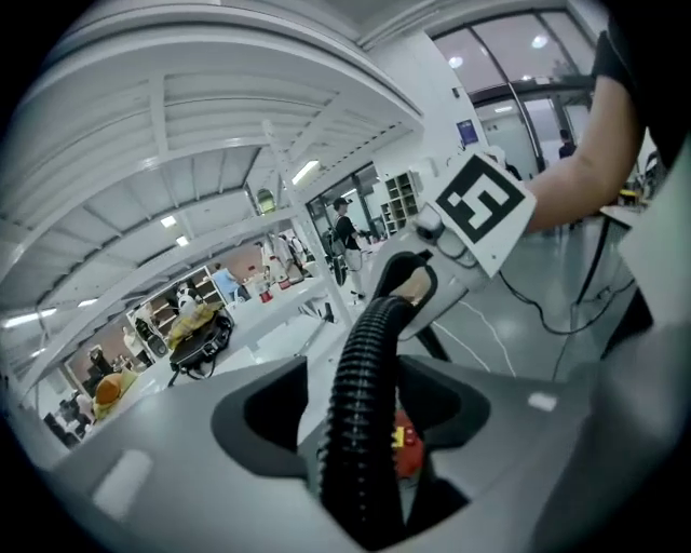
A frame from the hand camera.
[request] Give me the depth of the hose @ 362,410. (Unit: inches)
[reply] Roughly 3.2in.
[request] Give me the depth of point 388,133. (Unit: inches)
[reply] Roughly 106.5in.
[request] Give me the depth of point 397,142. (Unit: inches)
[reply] Roughly 108.1in.
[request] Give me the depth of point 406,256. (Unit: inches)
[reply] Roughly 6.7in.
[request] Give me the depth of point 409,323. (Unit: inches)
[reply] Roughly 6.5in.
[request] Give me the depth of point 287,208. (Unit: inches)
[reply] Roughly 29.2in.
